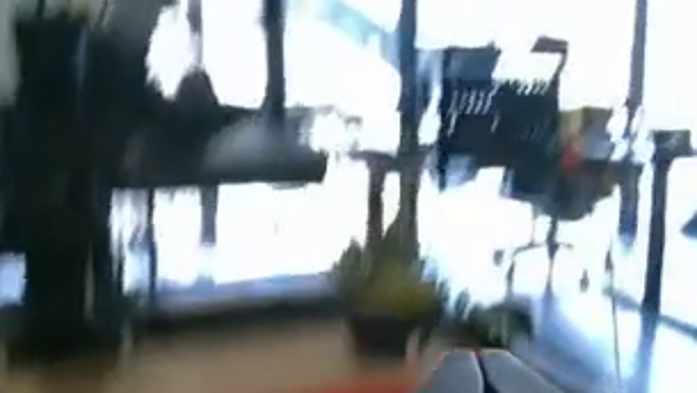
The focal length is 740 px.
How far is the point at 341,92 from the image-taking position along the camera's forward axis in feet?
12.455

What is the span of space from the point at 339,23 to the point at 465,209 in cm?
111.5

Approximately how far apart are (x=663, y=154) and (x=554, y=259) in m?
1.165

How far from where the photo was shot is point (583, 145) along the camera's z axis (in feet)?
9.222

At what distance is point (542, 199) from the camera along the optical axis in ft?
12.627

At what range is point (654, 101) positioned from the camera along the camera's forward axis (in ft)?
14.392

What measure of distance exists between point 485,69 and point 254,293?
1.916 m

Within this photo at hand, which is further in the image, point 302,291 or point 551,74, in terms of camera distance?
point 551,74

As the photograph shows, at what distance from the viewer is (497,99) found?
2.587 metres

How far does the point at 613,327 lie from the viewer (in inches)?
127.13

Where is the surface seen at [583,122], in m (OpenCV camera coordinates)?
(0.973, -0.305, 3.013)

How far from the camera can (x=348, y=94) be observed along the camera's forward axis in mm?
3793

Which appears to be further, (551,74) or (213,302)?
(551,74)

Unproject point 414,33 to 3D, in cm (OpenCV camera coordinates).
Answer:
(35.2, -83.5, 387.6)

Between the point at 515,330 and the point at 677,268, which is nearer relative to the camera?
the point at 515,330

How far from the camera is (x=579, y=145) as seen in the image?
2.771 meters

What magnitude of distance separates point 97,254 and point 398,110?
10.363 ft

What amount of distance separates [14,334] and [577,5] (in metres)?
3.860

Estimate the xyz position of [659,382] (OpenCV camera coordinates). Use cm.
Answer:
(116.1, 69.3, 263.2)

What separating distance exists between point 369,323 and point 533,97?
2102 millimetres

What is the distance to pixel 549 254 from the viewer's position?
152.89 inches

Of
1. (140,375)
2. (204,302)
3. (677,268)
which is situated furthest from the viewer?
(677,268)

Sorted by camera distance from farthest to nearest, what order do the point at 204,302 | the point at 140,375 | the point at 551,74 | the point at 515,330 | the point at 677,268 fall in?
the point at 677,268
the point at 551,74
the point at 204,302
the point at 515,330
the point at 140,375
